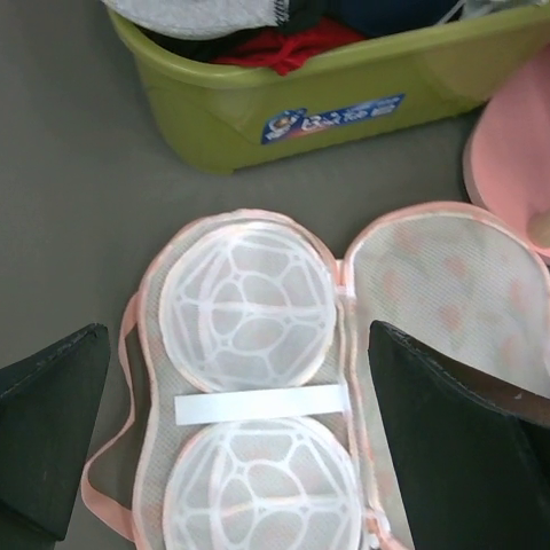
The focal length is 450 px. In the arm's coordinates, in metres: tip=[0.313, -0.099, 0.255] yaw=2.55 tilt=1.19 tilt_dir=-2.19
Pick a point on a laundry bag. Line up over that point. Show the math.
Laundry bag: pixel (267, 455)
Going straight down, the gripper lands at: (223, 386)
Error right in the image ≈ 0.035 m
Error up in the image ≈ -0.052 m
Image right, in the arm's axes = (cos(yaw), sin(yaw)) = (cos(2.55), sin(2.55)) = (-0.830, 0.558)
Image up, in the arm's axes = (-sin(yaw), cos(yaw)) = (-0.558, -0.830)
Move = error right × image right + error up × image up = 0.035 × (-0.830, 0.558) + (-0.052) × (-0.558, -0.830) = (0.000, 0.063) m
Goal = tip + move = (0.313, -0.099) + (0.000, 0.063) = (0.313, -0.036) m
Length of the move = √(0.000² + 0.063²) = 0.063 m
Lined up before the move (within 0.02 m)? 0.063 ≥ 0.02, so no
